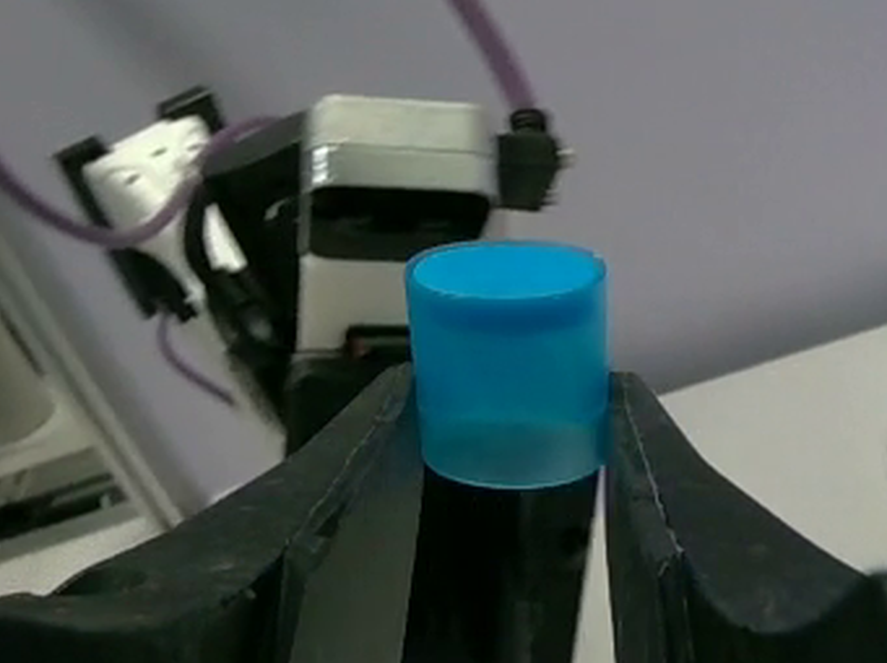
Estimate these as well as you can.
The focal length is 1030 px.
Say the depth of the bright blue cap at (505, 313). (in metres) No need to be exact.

It's 0.13 m away.

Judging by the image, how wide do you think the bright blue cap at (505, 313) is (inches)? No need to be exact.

Somewhere near 1 in.

